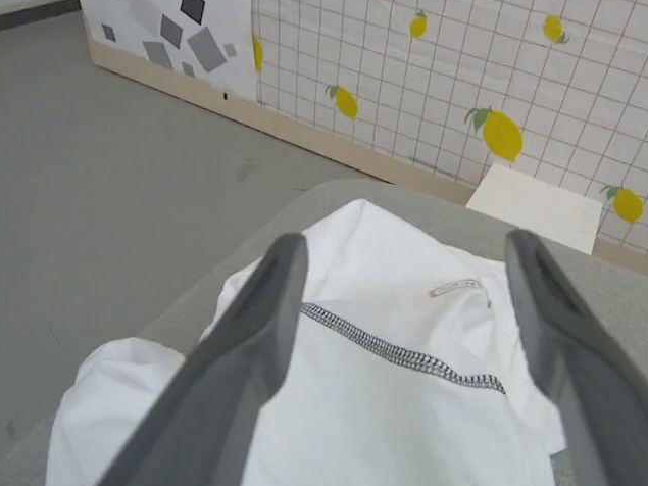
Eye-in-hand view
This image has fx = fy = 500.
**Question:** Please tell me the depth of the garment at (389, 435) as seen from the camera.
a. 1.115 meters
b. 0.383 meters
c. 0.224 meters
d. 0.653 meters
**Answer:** c.

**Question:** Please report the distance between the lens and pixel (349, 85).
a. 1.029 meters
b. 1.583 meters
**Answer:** a.

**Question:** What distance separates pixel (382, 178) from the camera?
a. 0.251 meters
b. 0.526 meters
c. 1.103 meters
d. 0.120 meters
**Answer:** c.

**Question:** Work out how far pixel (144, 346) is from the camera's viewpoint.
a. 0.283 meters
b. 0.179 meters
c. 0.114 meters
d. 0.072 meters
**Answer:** a.

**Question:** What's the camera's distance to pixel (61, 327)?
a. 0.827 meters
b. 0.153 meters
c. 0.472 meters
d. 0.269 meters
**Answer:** a.

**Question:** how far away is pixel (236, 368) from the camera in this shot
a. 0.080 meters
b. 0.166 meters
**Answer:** a.

